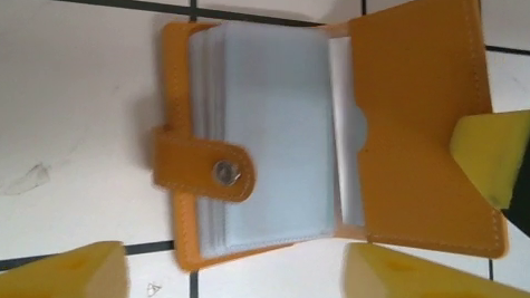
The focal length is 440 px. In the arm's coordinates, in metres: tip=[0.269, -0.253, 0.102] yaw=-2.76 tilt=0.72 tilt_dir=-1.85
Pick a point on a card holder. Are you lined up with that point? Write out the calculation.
Card holder: at (421, 77)
Going straight down, the gripper lands at: (122, 206)
Gap right in the picture ≈ 0.108 m
Gap up in the picture ≈ 0.052 m
Picture right, in the arm's axes = (cos(yaw), sin(yaw)) = (cos(-2.76), sin(-2.76)) = (-0.928, -0.372)
Picture up, in the arm's axes = (-sin(yaw), cos(yaw)) = (0.372, -0.928)
Move = gap right × picture right + gap up × picture up = 0.108 × (-0.928, -0.372) + 0.052 × (0.372, -0.928) = (-0.081, -0.088) m
Target = tip + move = (0.269, -0.253) + (-0.081, -0.088) = (0.188, -0.341) m
Distance to move = √((-0.081)² + (-0.088)²) = 0.120 m
Lined up (within 0.02 m)? 0.120 ≥ 0.02, so no
